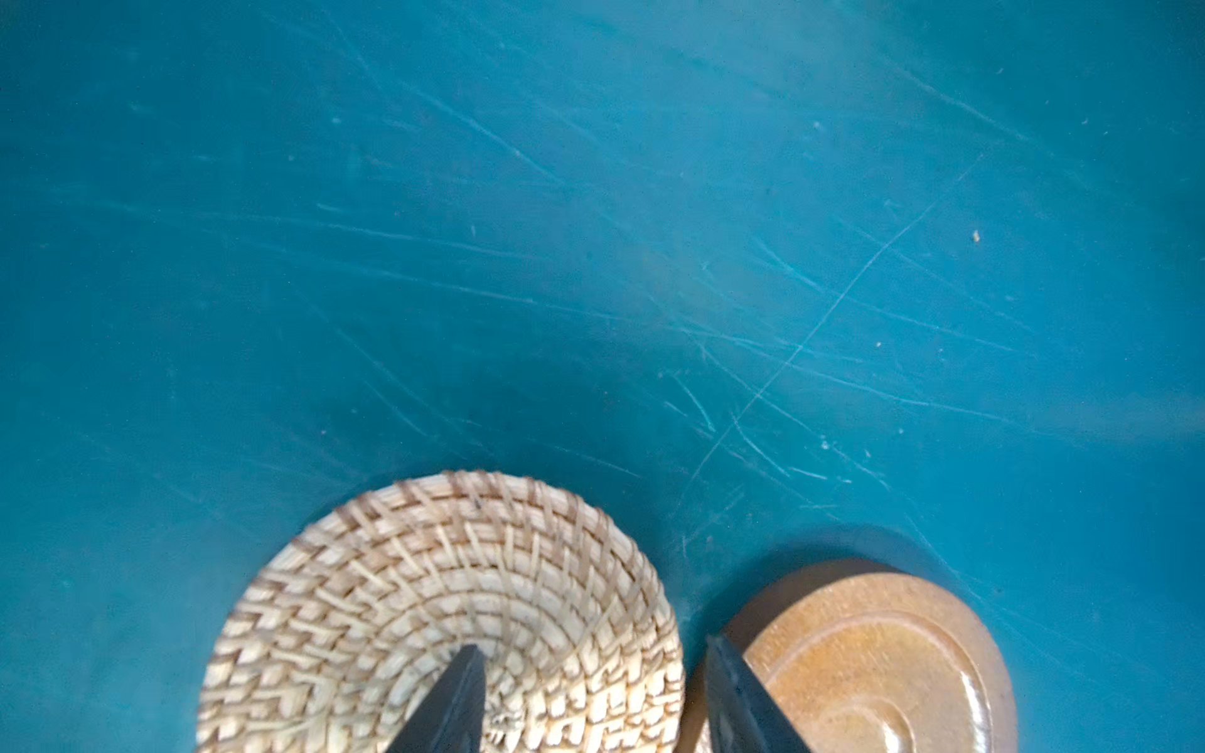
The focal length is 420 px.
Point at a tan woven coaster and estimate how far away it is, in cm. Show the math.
Location: (449, 560)
Opposite edges: (231, 612), (673, 612)
Size in the image = 673 - 231 = 442 px
Real size: about 9.4 cm
Depth = focal length * real size / size in the image = 420 * 9.4 / 442 = 8.9 cm
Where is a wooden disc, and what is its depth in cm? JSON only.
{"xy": [876, 662], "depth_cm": 12.0}
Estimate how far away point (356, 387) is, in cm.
9.2
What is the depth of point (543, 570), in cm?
9.6
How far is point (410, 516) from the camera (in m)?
0.090
